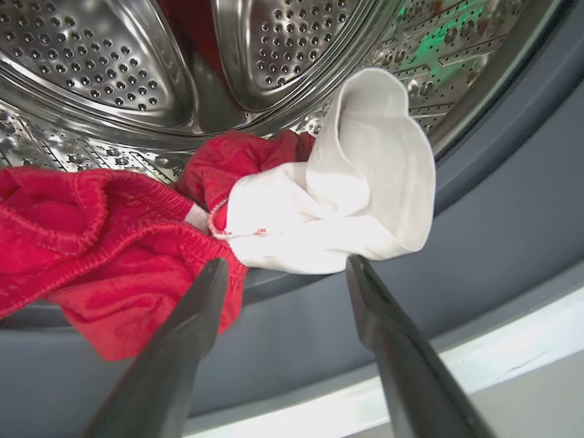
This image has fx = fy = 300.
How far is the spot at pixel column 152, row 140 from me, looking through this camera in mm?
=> 352 millimeters
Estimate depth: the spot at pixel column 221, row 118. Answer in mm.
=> 360 millimeters
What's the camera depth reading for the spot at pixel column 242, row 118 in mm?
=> 366 millimeters
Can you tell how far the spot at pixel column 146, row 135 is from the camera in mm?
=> 351 millimeters
